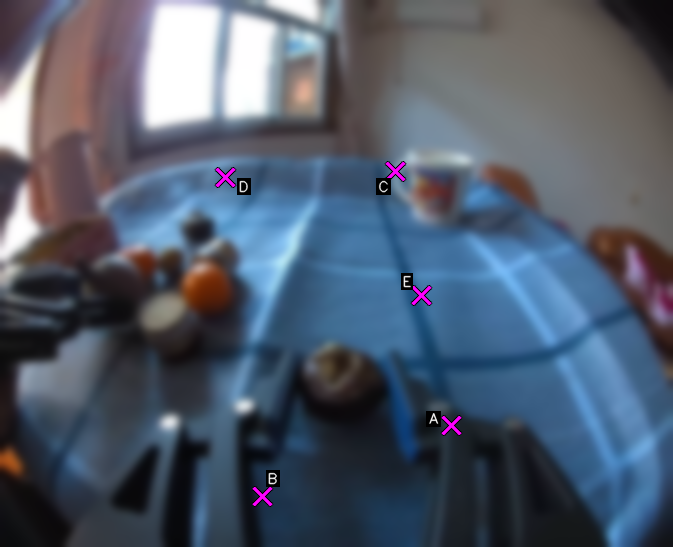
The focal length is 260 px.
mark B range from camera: 8cm
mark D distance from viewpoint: 41cm
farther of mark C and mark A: Mark C
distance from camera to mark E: 20cm
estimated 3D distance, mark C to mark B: 41cm
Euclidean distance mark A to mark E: 14cm
